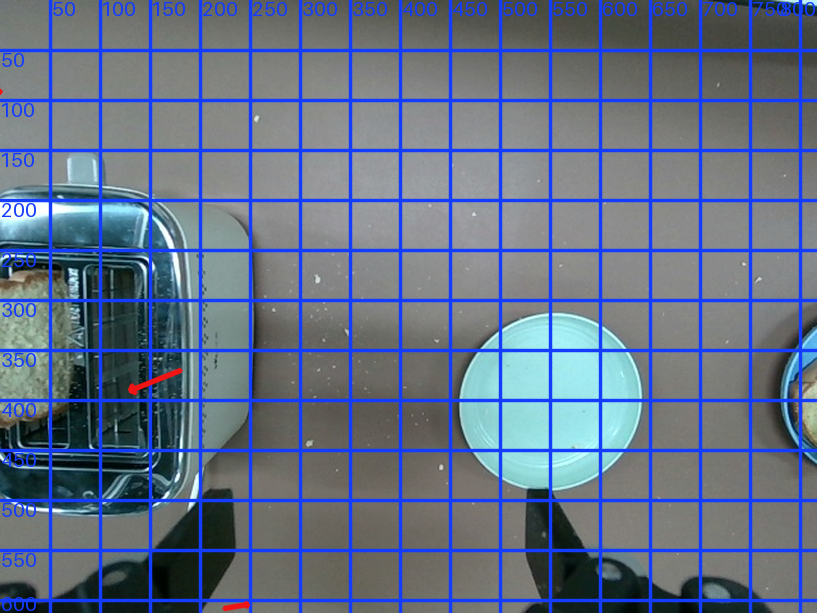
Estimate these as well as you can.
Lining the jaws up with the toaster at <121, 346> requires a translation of 21.5 centimetres left and 1.6 centimetres up.
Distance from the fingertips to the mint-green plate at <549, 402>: 42.2 centimetres.
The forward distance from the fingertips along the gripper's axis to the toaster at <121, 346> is 21.7 centimetres.
